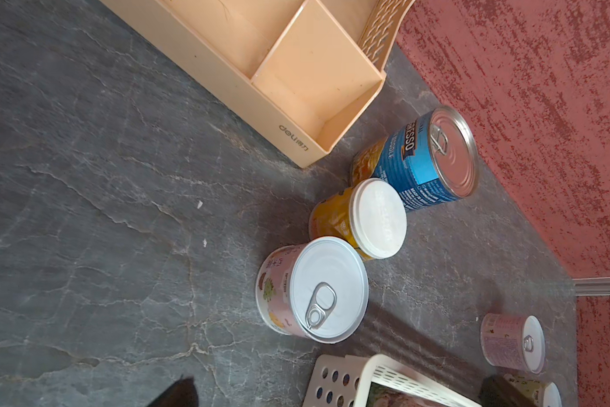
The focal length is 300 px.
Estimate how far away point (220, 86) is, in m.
0.241
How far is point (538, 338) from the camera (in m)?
0.448
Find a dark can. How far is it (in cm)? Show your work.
Location: (424, 158)
Endpoints: (396, 131), (437, 203)
Apparent size = sqrt((437 - 396)**2 + (203 - 131)**2) = 83 px
True size ~ 7.7 cm
Depth = focal length * true size / apparent size = 300 * 7.7 / 83 = 27.8 cm
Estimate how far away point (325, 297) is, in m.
0.224
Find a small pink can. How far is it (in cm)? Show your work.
Location: (512, 335)
Endpoints: (481, 341), (545, 345)
Apparent size = sqrt((545 - 481)**2 + (345 - 341)**2) = 64 px
True size ~ 9.5 cm
Depth = focal length * true size / apparent size = 300 * 9.5 / 64 = 44.5 cm
